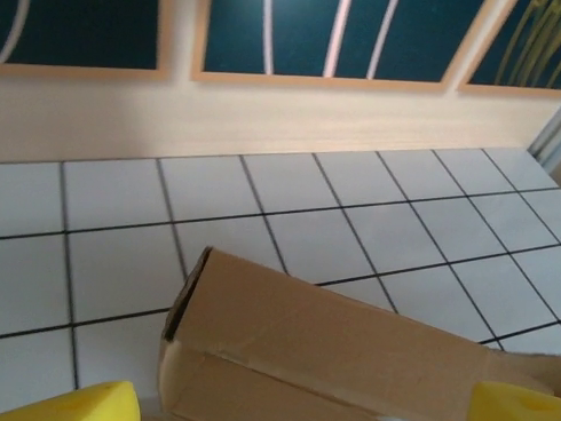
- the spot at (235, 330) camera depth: 0.193 metres
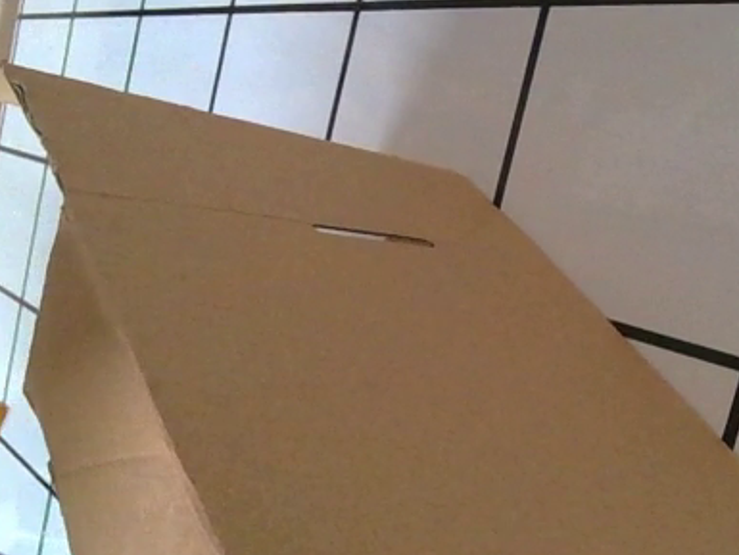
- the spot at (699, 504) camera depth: 0.162 metres
